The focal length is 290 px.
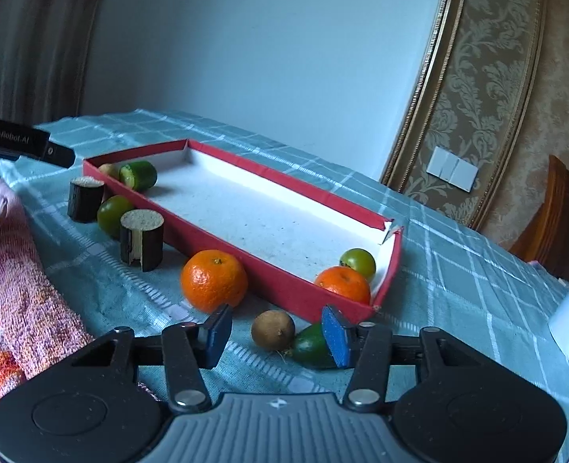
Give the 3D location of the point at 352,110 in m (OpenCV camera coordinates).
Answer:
(0.219, -0.386, 0.877)

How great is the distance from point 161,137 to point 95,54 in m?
0.84

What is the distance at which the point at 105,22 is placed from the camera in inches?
31.53

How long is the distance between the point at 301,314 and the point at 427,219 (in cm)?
44.1

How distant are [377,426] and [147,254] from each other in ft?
0.64

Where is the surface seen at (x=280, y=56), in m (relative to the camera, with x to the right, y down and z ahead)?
(-0.011, -0.567, 0.841)

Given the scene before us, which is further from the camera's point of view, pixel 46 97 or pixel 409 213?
pixel 46 97

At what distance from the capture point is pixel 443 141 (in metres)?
0.80

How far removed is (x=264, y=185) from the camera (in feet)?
1.27

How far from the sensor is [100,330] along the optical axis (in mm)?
144

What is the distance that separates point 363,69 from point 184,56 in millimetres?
611

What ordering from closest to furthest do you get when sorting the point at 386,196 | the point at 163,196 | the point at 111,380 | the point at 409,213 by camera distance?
the point at 111,380, the point at 163,196, the point at 409,213, the point at 386,196

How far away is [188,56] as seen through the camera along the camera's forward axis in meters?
0.87

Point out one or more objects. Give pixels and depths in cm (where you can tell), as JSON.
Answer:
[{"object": "red tray", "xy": [281, 288], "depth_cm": 20.3}, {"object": "small green fruit", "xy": [358, 262]}, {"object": "wooden chair", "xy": [558, 229]}, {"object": "brown kiwi", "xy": [273, 329], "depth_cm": 16.6}, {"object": "pink flowered towel", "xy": [11, 292]}, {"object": "brown fruit", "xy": [108, 170]}]

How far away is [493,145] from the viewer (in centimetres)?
76.8

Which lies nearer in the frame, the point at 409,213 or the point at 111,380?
the point at 111,380

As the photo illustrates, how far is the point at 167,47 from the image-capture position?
861 mm

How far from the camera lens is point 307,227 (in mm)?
340
